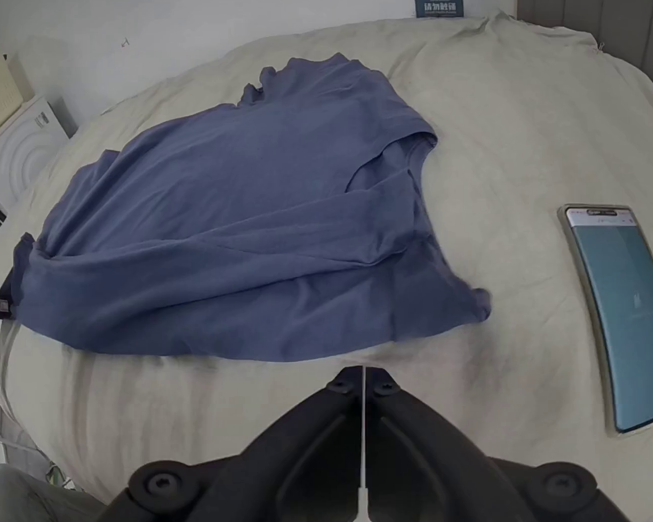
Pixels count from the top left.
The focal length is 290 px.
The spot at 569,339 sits 11.9 cm from the camera.
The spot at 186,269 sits 19.1 cm from the camera.
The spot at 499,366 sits 12.7 cm from the camera.
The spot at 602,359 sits 10.3 cm from the camera.
